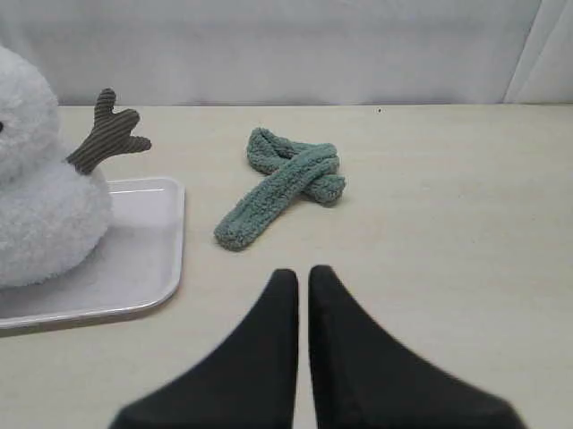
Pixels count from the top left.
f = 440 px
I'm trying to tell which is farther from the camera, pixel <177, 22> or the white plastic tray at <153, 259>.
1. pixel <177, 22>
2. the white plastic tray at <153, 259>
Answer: 1. pixel <177, 22>
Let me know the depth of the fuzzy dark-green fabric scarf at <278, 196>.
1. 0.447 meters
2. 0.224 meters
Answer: 1. 0.447 meters
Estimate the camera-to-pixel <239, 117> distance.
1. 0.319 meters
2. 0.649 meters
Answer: 2. 0.649 meters
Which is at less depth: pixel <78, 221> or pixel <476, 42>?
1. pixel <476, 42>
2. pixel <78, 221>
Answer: 2. pixel <78, 221>
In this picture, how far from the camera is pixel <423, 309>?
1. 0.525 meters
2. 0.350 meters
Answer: 2. 0.350 meters
